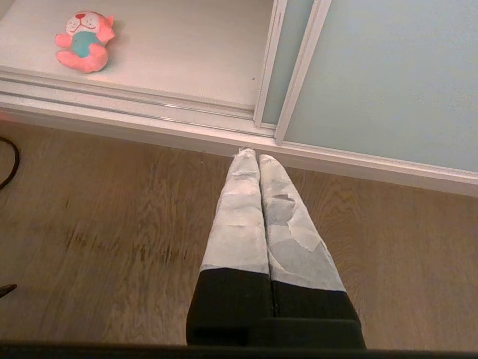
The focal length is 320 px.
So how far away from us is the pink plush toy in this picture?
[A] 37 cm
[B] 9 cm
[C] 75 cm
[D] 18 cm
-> [C] 75 cm
